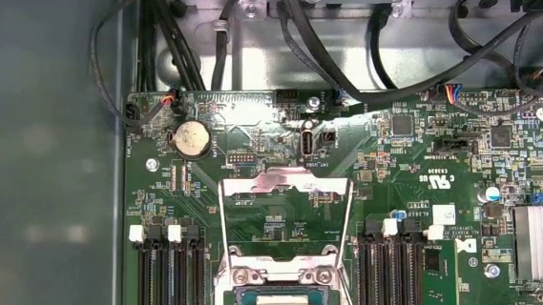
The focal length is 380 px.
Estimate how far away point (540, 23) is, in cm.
23.1
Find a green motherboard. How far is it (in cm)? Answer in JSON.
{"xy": [347, 168], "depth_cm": 22.0}
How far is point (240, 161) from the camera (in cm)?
22.0
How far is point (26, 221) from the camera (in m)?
0.132
